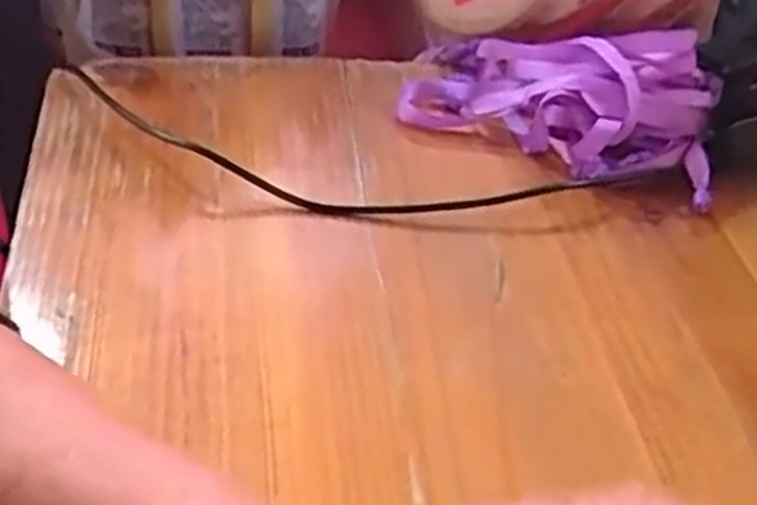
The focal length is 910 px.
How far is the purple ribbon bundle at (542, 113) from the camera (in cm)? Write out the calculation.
Edge pixels: (401, 91), (710, 173)
Real size ≈ 15.7 cm
Apparent size = √((710 - 401)² + (173 - 91)²) = 320 px
Distance = focal length × real size / apparent size = 910 × 15.7 / 320 = 44.6 cm
